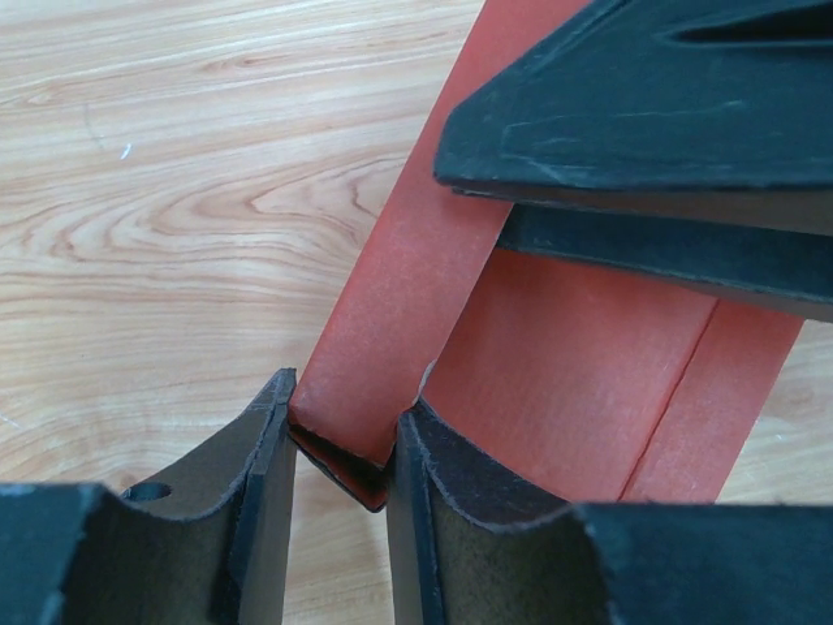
The off-center distance of the box near x=376, y=326 from the gripper centerline is 0.8 cm right.
